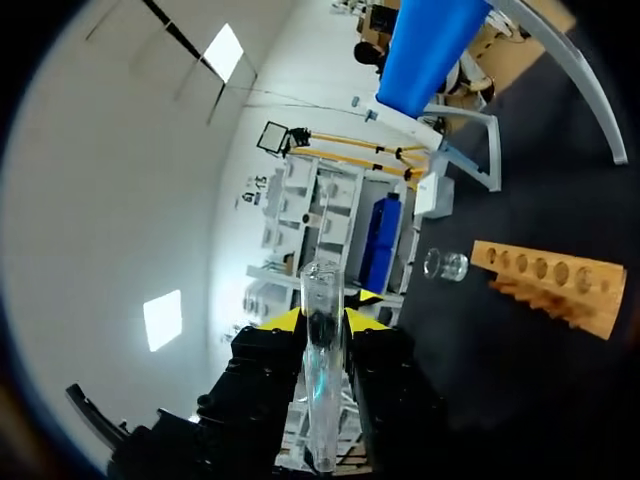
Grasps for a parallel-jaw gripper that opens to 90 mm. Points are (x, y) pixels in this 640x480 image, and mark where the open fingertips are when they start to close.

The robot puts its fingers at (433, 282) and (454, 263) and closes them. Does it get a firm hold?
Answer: Yes

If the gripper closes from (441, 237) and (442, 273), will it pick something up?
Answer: No

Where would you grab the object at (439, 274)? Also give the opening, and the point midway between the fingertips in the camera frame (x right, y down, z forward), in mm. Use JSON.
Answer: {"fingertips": [[438, 284], [445, 245]], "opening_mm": 84, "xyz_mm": [252, 68, 396]}

